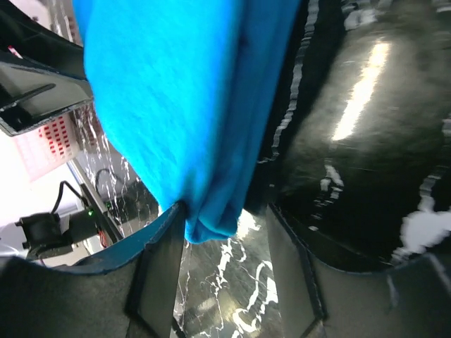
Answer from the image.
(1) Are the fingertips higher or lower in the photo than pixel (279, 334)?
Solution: higher
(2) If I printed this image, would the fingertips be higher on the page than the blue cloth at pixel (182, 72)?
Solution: no
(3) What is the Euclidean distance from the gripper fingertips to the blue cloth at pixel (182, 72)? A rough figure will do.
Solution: ~7 cm
